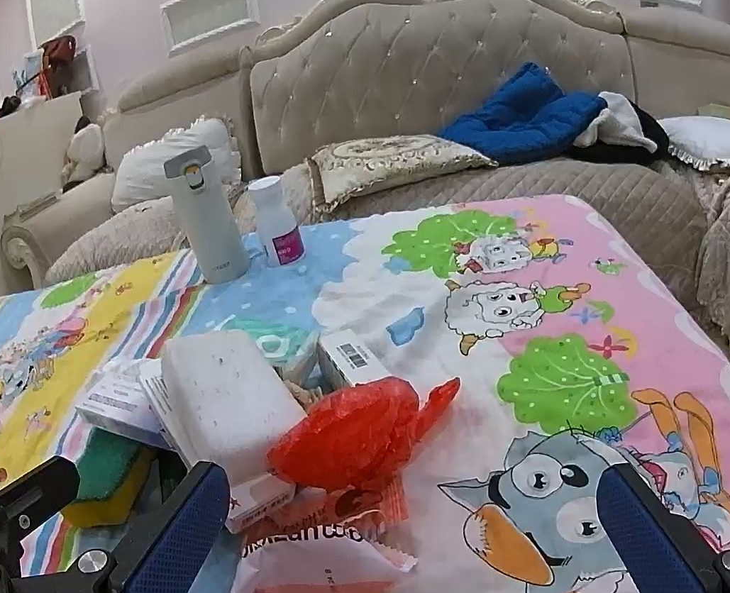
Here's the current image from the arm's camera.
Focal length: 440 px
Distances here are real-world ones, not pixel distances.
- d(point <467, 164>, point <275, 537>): 41.5 inches
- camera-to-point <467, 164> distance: 42.4 inches
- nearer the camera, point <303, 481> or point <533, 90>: point <303, 481>
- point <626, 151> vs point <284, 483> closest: point <284, 483>
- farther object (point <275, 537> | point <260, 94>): point <260, 94>
